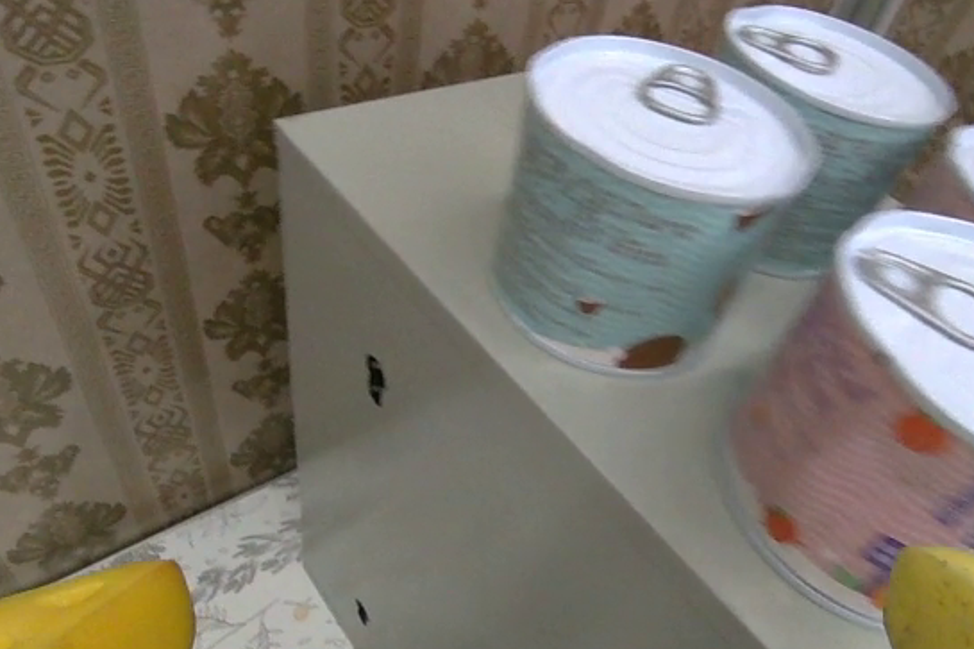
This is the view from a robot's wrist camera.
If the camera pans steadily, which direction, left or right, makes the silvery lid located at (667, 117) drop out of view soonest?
Left
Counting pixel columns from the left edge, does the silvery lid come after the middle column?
Yes
